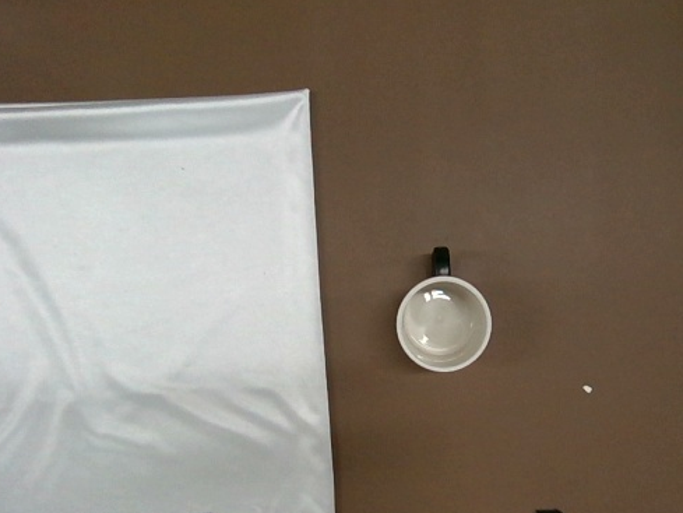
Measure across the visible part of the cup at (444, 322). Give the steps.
True span ≈ 10.3 cm
Edges: (419, 363), (468, 284)
Apparent span = √((468 - 419)² + (363 - 284)²) = 93 px
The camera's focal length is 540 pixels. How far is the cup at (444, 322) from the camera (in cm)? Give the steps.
Distance from the camera = focal length × true span / apparent span = 540 × 10.3 / 93 = 59.8 cm
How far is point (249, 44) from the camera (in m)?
0.60
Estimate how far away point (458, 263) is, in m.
0.61
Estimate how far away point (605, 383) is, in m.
0.62
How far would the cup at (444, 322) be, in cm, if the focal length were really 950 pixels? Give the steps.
Distance from the camera = focal length × true span / apparent span = 950 × 10.3 / 93 = 105.2 cm
